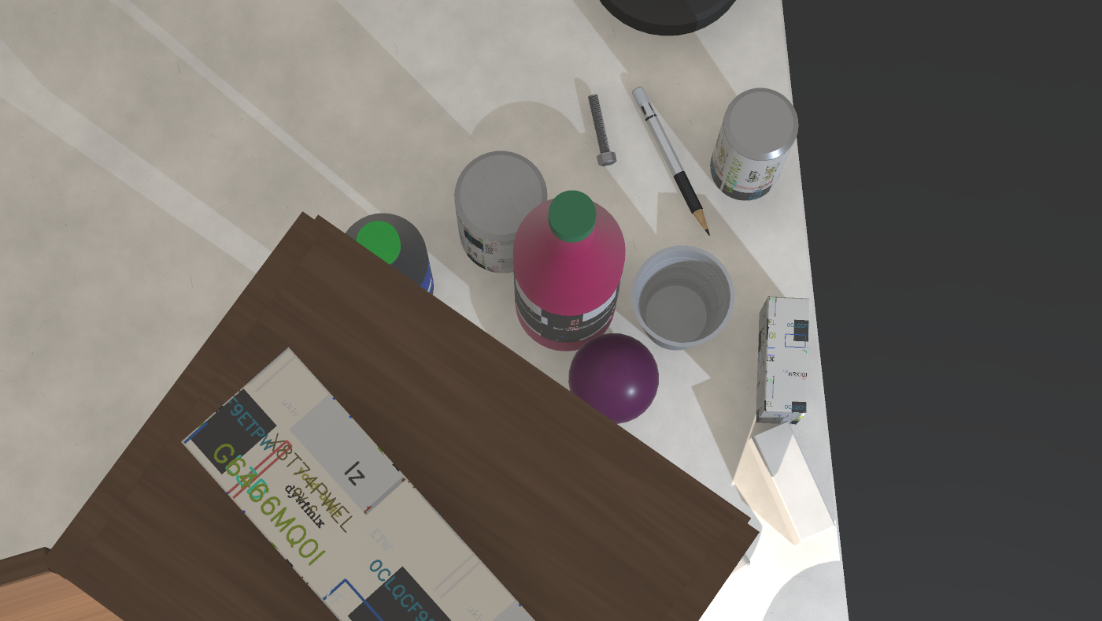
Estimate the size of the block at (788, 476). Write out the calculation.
Real size ≈ 8.4 cm
Opposite edges: (767, 429), (815, 536)
Size in pixels = sqrt((815 - 767)^2 + (536 - 429)^2) = 117 px
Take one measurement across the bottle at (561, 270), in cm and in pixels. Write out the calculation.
Real size ≈ 7.2 cm
Opposite edges: (514, 270), (622, 270)
Size in pixels = 622 - 514 = 108 px
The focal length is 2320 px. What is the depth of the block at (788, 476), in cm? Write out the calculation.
Depth = focal length * real size / size in pixels = 2320 * 8.4 / 117 = 166.6 cm
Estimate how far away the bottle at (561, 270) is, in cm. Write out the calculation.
Depth = focal length * real size / size in pixels = 2320 * 7.2 / 108 = 154.7 cm
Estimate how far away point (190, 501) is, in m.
1.234
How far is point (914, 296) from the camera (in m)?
2.557
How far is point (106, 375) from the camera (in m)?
1.736
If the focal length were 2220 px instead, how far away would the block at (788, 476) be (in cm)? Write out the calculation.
Depth = focal length * real size / size in pixels = 2220 * 8.4 / 117 = 159.4 cm
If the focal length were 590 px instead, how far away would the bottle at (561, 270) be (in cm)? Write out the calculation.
Depth = focal length * real size / size in pixels = 590 * 7.2 / 108 = 39.3 cm
